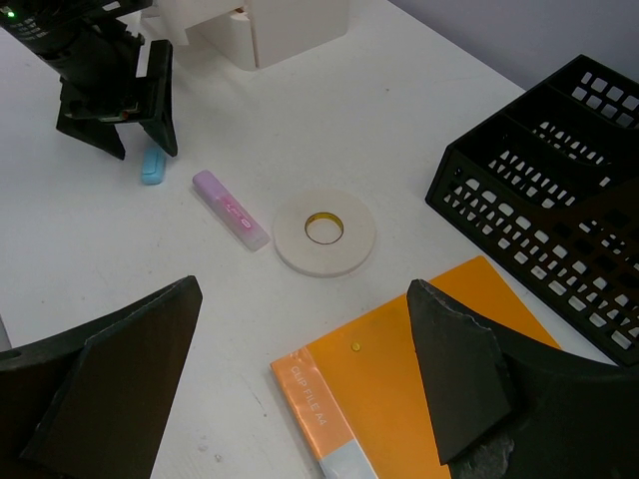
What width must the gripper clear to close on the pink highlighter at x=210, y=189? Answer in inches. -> 1.1 in.
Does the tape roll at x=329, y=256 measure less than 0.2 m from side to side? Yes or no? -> Yes.
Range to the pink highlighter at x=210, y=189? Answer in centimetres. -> 43.3 cm.
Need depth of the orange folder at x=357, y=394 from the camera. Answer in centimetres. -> 32.8 cm.
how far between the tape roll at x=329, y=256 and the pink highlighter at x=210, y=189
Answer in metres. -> 0.154 m.
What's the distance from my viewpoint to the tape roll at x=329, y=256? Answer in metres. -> 0.404 m.
